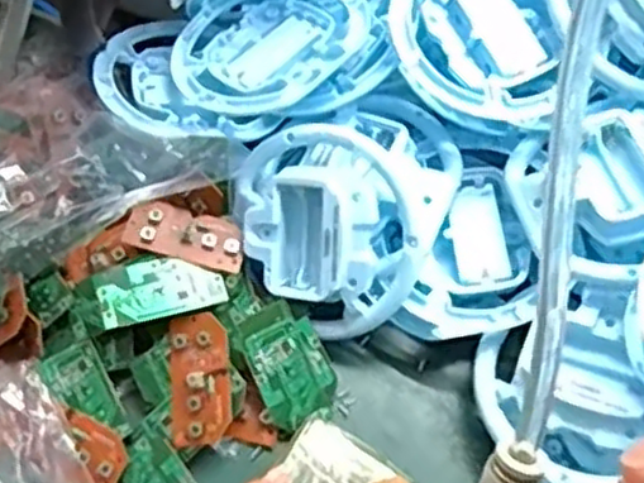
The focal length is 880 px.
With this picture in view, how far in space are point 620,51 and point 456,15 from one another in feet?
0.266

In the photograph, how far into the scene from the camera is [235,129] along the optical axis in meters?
0.450

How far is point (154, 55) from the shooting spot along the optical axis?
0.479 meters

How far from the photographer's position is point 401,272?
0.420 m

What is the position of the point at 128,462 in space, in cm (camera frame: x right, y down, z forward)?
(-9.1, 10.3, 41.1)

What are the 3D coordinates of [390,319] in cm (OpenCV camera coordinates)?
(3.2, 3.7, 43.0)

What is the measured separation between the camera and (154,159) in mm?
405

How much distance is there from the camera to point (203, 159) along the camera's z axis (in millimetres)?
417

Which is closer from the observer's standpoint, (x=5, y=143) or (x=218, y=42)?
(x=5, y=143)

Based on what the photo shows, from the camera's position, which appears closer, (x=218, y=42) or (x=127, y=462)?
(x=127, y=462)

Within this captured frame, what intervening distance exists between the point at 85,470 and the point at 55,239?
11.0cm

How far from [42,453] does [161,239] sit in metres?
0.115

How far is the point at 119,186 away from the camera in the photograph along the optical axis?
1.265 ft

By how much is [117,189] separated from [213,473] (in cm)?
14.1

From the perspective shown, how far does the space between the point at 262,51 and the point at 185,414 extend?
0.192m

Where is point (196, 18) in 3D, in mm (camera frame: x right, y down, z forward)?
(-69, -124, 479)

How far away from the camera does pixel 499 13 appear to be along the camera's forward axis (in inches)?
17.78

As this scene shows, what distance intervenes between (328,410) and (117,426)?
10.1 cm

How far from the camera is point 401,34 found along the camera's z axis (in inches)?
17.05

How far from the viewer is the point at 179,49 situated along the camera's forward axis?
46.6cm
